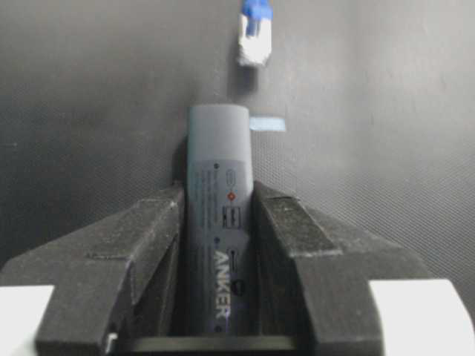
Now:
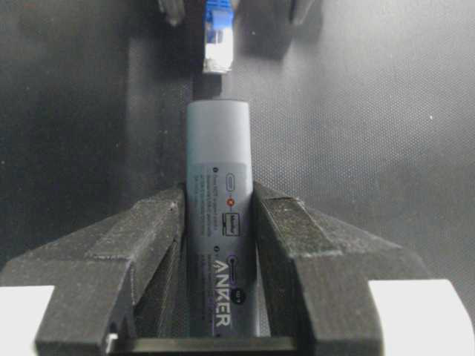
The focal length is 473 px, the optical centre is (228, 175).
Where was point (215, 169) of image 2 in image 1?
moved
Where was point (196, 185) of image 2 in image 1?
moved
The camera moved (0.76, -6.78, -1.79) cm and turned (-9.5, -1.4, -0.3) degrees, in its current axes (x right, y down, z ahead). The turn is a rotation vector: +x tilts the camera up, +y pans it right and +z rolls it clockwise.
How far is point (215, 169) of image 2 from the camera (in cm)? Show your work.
Same point in image 1: it moved, so can't triangulate
Depth ≈ 14.7 cm
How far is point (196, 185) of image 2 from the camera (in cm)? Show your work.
Same point in image 1: it moved, so can't triangulate
Depth ≈ 14.8 cm
